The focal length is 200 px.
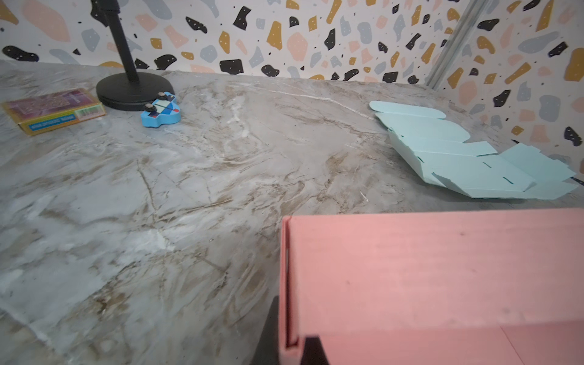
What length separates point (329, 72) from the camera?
60.0cm

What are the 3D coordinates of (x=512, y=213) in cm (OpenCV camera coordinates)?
(8.5, 0.8, 7.7)

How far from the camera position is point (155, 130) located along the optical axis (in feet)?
1.019

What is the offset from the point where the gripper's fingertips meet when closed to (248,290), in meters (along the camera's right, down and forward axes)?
(-0.036, 0.032, 0.092)

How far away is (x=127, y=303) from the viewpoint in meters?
0.165

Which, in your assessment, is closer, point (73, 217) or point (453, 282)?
point (453, 282)

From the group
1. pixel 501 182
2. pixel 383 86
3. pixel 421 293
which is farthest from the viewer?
pixel 383 86

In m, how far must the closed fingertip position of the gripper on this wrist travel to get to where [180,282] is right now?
0.131

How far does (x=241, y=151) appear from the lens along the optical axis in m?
0.311

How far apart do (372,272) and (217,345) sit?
15.2 centimetres

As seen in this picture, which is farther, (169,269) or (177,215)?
(177,215)

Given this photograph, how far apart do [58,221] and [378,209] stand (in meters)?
0.354

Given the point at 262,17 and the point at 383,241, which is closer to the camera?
the point at 383,241

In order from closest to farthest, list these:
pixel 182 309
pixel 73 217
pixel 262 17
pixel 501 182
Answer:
pixel 182 309 → pixel 73 217 → pixel 501 182 → pixel 262 17

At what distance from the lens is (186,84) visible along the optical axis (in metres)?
0.424

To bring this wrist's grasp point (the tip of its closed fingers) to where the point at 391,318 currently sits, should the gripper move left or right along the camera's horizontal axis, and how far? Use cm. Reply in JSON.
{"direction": "right", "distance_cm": 2.7}

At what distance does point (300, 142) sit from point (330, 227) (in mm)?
291

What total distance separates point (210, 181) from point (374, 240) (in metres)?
0.235

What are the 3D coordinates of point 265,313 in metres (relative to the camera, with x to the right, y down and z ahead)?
(-0.020, 0.097, 0.176)

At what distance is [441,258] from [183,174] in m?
0.273

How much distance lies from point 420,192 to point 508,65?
1.783 feet

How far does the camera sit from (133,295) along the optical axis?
0.170 m

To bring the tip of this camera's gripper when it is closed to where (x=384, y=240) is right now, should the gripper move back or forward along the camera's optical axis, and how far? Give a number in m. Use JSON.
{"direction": "back", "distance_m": 0.026}

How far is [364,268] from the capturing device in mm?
61

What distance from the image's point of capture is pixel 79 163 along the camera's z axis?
249 millimetres

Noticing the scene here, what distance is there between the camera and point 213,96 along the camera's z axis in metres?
0.406

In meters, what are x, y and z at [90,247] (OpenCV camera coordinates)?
(-0.182, 0.047, 0.189)
